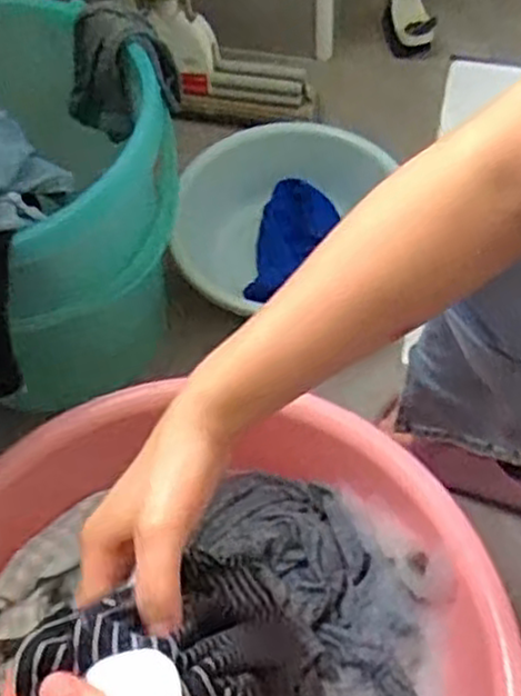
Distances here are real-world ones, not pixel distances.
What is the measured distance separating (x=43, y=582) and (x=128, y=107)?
454mm

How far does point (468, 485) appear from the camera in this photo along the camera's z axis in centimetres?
85.2

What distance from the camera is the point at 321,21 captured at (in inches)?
46.21

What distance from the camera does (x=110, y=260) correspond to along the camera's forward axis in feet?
2.375

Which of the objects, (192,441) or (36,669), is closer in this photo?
(36,669)

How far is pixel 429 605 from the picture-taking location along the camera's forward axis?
70.9 cm

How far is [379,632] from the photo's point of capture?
70.2 cm

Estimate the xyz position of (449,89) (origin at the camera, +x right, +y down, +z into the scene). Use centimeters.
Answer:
(29.7, -40.8, 124.4)

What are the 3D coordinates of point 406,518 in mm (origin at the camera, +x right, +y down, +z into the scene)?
(124, 144, 702)

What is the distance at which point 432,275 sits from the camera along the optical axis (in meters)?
0.383

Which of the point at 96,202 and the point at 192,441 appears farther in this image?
the point at 96,202

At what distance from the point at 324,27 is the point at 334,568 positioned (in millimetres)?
816

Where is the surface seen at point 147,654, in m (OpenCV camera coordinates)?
(-0.041, 0.109, 0.299)

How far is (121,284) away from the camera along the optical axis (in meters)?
0.756

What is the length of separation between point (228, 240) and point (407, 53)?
0.460 m

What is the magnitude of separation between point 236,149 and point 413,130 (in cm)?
37.4

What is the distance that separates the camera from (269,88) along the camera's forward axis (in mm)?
1150

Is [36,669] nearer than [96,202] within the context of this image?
Yes

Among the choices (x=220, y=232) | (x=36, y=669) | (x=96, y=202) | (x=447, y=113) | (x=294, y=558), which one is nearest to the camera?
(x=36, y=669)

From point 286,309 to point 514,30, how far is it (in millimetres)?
1135

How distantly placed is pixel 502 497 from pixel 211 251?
495mm

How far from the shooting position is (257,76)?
1.168 m

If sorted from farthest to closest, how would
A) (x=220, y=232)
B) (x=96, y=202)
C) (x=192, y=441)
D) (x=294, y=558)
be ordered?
(x=220, y=232)
(x=294, y=558)
(x=96, y=202)
(x=192, y=441)
